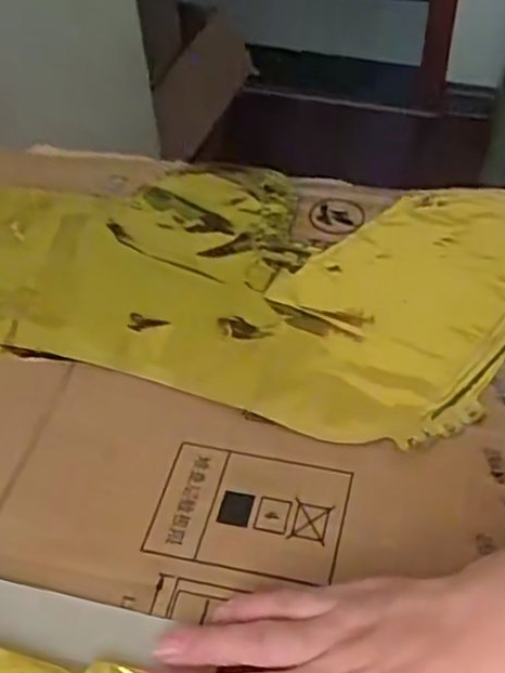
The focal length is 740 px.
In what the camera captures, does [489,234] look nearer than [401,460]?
No

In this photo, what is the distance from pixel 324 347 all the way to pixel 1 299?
0.20 meters

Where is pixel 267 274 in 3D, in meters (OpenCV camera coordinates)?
(0.010, -0.037, 0.463)

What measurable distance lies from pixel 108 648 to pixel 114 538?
0.181 ft

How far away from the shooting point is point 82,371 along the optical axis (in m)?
0.42

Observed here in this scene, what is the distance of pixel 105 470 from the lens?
36.9cm

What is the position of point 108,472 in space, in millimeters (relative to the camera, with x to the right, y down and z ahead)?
(-71, 69, 367)

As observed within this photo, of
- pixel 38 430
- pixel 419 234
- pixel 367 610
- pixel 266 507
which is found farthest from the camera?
pixel 419 234

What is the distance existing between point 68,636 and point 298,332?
20.7cm

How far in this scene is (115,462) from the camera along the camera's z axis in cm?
37.2

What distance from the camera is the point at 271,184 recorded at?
1.744 ft

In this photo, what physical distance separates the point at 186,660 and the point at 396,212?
32.5 centimetres

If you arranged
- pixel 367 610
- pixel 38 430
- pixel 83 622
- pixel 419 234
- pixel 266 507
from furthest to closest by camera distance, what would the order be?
pixel 419 234 → pixel 38 430 → pixel 266 507 → pixel 83 622 → pixel 367 610

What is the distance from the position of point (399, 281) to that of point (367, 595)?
225 mm

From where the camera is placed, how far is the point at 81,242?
0.49 meters

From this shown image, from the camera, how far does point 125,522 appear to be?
0.35 meters

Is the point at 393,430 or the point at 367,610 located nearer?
the point at 367,610

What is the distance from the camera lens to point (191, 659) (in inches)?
11.57

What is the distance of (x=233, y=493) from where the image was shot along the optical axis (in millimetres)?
358

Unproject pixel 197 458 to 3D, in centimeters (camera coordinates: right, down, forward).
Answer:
(-2.8, 6.3, 37.4)

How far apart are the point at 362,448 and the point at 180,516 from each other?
0.10m

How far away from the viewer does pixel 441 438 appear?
0.38 meters

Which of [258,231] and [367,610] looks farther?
[258,231]
